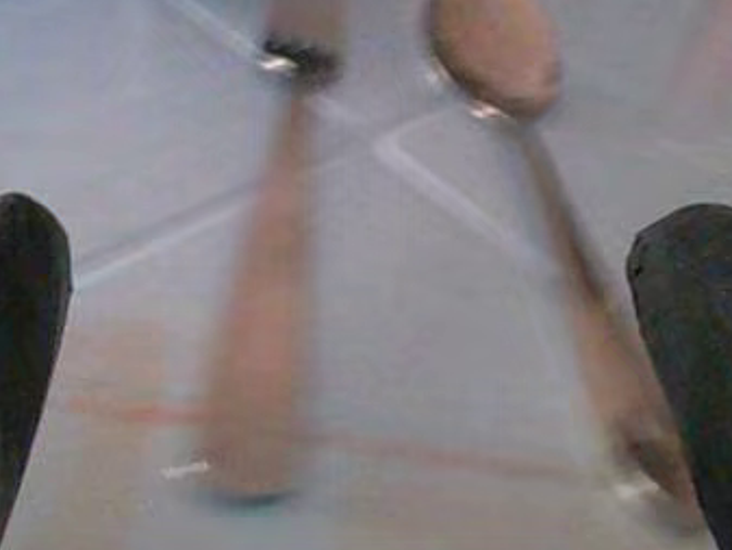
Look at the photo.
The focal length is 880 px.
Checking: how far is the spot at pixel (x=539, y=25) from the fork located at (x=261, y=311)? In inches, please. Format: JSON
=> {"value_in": 5.9}
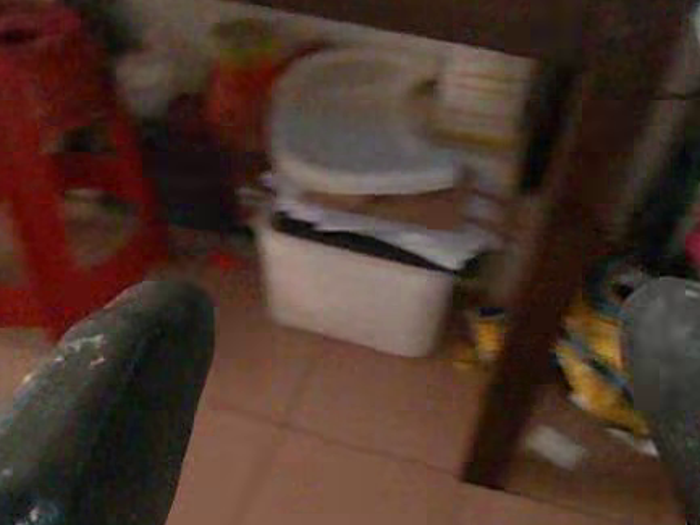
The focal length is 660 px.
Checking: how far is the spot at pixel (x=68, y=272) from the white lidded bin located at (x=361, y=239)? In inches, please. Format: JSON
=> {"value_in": 16.5}
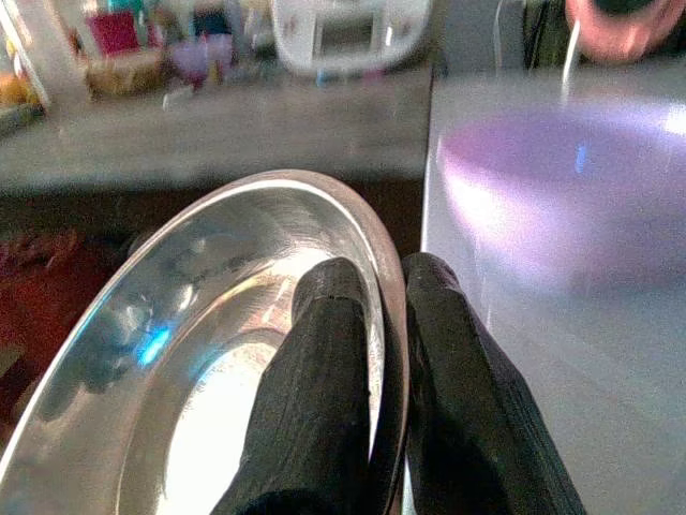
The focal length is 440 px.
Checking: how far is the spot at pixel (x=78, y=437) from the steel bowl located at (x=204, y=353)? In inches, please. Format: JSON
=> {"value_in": 2.0}
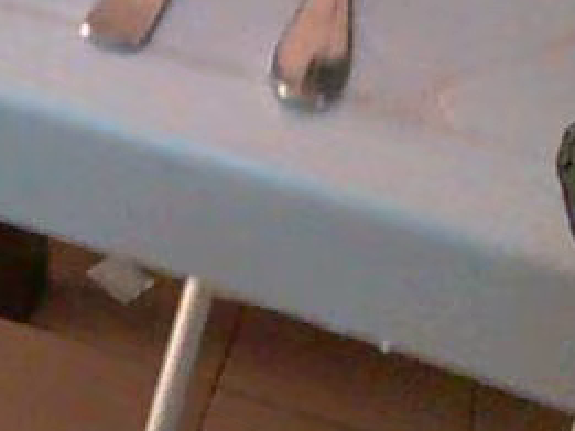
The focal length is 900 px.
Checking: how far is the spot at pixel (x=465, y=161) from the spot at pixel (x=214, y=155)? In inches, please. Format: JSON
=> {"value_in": 2.0}
